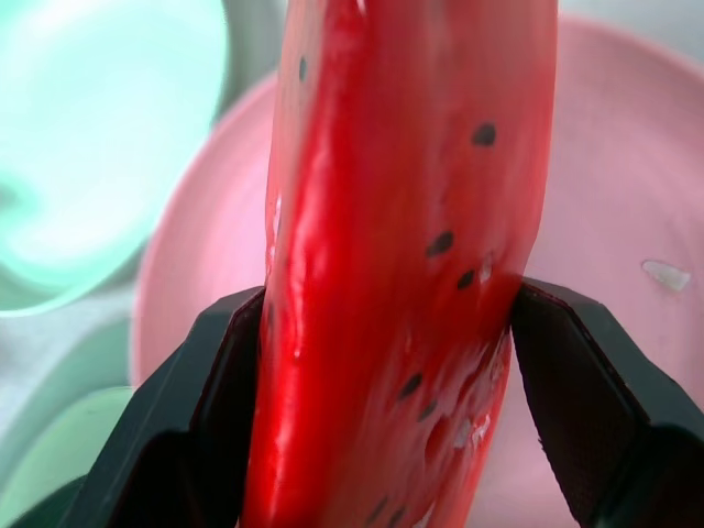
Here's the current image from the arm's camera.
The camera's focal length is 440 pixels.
How far off is the pink plate at (615, 166) from the surface at (457, 498), in centimetres? -> Roughly 11 cm.
Let me know the depth of the pink plate at (615, 166). (in centimetres) -> Roughly 14 cm.
What's the distance from my viewpoint to the surface at (194, 341), in centimetres? -> Roughly 7 cm.
For the surface at (506, 292) and the surface at (309, 184), which is farther from the camera? -> The surface at (506, 292).
Distance of the surface at (506, 292) relative to the surface at (309, 184), in centimetres? -> Roughly 5 cm.
Estimate how far the surface at (460, 453) lies from the surface at (194, 341) in the physical scene. (in centimetres) -> Roughly 6 cm.
What's the distance between the surface at (697, 341) and the surface at (470, 366), in centimetres? -> Roughly 8 cm.
